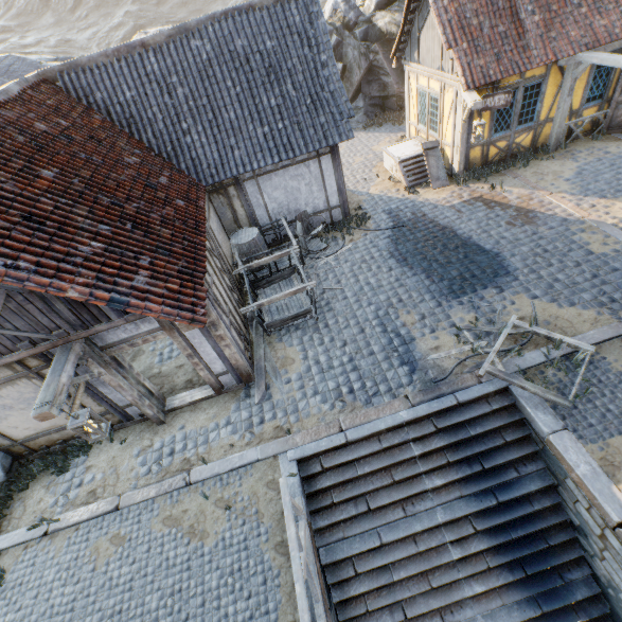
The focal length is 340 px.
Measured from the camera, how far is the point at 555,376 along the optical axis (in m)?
6.46

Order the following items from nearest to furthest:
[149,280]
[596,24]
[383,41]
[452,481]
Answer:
[149,280], [452,481], [596,24], [383,41]

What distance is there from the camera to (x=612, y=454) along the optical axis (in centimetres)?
541

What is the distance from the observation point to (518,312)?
7.61 meters

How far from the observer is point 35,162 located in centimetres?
592

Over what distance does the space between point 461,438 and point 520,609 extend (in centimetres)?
300

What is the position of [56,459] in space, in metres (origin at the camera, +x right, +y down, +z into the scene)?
(-5.52, 3.22, 7.45)

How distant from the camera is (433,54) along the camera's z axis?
10.9m

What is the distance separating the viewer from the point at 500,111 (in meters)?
10.8

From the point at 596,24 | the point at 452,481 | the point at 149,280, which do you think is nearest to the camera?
the point at 149,280

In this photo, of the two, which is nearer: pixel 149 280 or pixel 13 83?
pixel 149 280

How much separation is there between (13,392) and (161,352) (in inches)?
129

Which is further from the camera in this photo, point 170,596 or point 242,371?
point 242,371

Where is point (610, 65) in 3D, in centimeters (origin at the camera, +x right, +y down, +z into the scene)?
(811, -665, 901)

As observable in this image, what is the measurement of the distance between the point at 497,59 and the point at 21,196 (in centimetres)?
1216

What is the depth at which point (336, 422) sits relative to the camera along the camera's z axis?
6.76 metres

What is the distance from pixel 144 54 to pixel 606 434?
13091 mm

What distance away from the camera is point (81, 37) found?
44254mm

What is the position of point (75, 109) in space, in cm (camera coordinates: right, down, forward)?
(-579, -495, 835)

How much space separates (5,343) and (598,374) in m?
10.3

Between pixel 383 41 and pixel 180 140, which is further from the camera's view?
pixel 383 41

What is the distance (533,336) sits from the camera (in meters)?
7.12

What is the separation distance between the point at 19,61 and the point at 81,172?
2142 cm
